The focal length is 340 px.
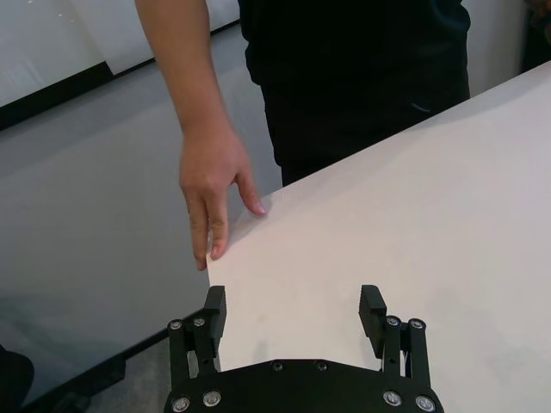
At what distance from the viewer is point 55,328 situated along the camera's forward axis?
1340mm

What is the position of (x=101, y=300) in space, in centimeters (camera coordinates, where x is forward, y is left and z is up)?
(135.3, 68.7, -36.6)

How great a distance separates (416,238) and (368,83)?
26.3 cm

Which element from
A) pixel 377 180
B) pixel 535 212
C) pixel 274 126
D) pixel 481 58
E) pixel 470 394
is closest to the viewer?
pixel 470 394

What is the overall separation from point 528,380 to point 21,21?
1279 millimetres

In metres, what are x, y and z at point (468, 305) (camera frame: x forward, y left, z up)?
(0.232, -0.136, -0.066)

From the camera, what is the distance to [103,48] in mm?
999

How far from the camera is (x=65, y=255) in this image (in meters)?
1.230

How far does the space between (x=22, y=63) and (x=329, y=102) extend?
97.0cm

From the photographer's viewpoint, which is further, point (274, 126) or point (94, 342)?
point (94, 342)

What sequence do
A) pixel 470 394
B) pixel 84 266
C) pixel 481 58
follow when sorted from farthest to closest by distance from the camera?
pixel 481 58 > pixel 84 266 > pixel 470 394

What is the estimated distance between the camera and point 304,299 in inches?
11.58

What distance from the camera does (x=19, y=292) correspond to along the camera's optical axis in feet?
4.048

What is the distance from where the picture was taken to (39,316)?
4.255ft

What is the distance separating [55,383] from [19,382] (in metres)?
0.535

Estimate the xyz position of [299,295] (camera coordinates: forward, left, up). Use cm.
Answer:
(30.3, -2.5, -7.7)

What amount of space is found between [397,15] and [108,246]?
1.209 meters

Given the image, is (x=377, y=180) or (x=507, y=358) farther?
(x=377, y=180)

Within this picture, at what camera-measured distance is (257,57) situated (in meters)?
0.489

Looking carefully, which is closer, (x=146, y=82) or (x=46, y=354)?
(x=146, y=82)

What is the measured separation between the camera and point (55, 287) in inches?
50.04

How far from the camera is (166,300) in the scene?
145.2 cm

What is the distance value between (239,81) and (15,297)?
1142 millimetres
